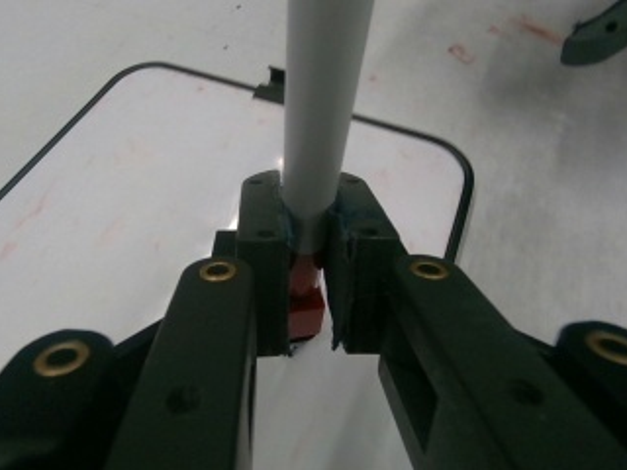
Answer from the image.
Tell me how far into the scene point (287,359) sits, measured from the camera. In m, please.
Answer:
0.122 m
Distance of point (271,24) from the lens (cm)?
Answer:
22.0 cm
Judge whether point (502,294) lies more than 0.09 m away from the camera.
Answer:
yes
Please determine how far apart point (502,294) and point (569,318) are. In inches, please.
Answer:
0.8 in
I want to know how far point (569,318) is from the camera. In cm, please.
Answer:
13.7 cm
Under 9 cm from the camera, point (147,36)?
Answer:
no
